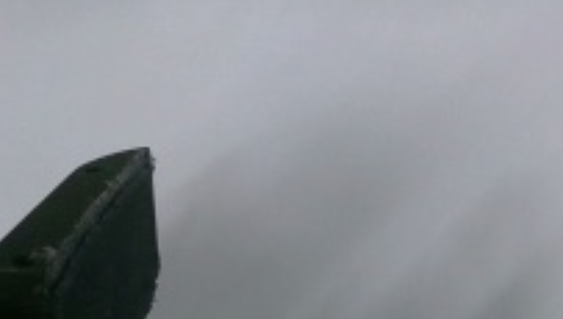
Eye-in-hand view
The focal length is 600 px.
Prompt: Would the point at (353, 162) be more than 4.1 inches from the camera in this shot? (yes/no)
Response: yes

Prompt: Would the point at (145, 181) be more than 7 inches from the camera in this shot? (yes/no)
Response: no

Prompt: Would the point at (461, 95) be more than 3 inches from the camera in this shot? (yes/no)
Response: yes

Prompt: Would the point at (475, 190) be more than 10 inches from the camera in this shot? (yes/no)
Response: no

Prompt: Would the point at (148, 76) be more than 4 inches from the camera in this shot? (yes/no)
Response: yes

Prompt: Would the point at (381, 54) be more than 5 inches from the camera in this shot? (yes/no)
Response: yes

